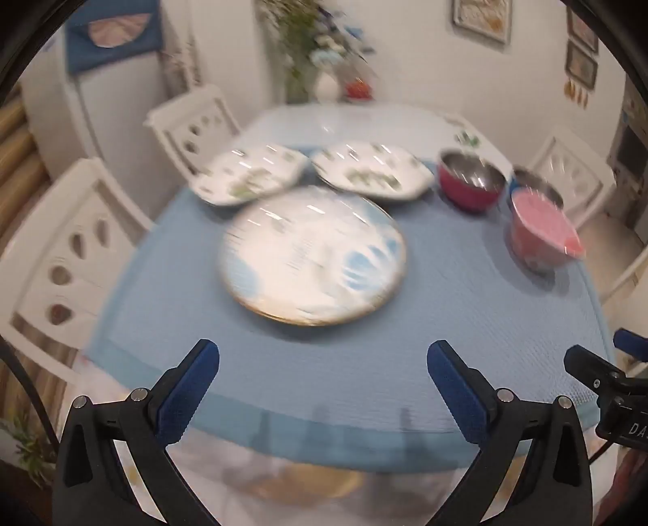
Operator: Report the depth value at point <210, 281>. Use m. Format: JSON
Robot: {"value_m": 0.271}
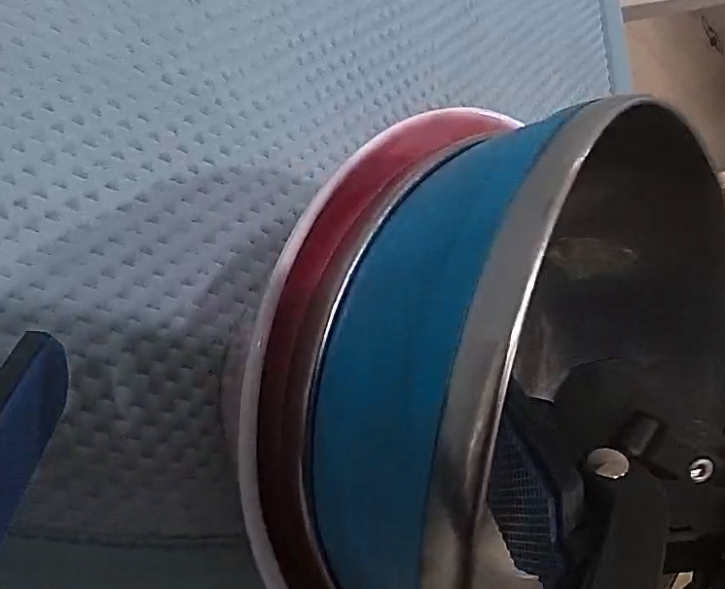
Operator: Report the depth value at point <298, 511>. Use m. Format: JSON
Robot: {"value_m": 0.095}
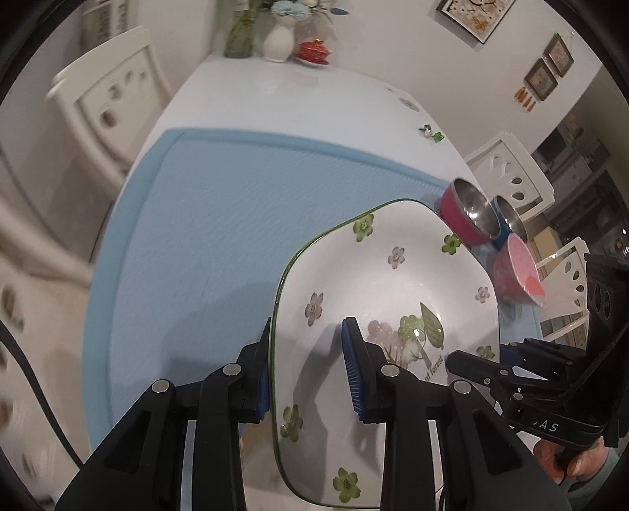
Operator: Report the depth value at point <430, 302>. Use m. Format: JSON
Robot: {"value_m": 0.157}
